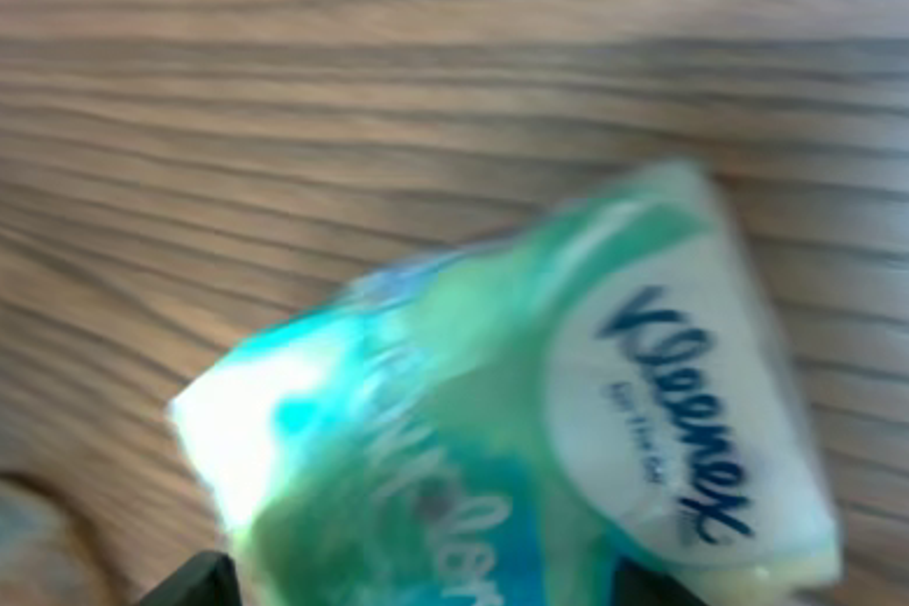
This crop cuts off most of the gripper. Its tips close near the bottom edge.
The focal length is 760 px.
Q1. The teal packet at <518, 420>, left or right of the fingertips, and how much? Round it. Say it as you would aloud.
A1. Right one centimetre.

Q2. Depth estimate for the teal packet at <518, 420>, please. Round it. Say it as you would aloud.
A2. Nine centimetres.

